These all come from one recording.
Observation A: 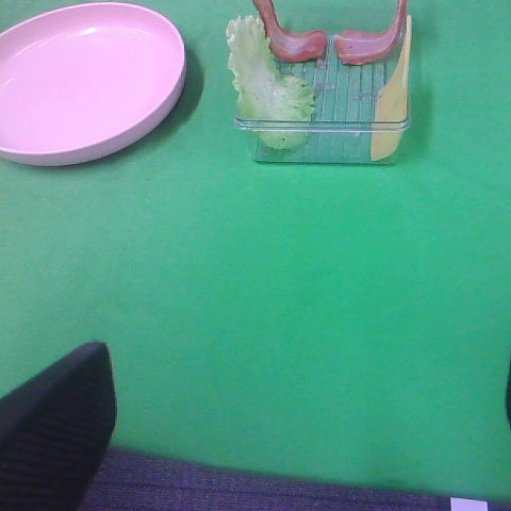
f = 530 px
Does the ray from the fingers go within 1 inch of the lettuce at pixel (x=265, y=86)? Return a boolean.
False
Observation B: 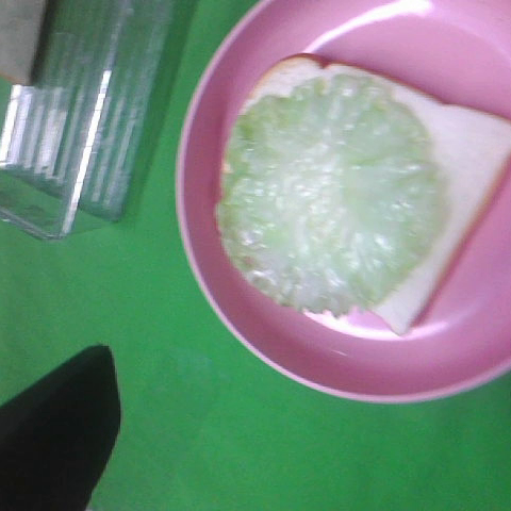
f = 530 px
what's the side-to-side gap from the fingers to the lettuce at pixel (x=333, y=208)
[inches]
0.6 inches to the right.
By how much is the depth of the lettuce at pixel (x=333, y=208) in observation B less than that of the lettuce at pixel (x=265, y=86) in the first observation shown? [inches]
7.8 inches.
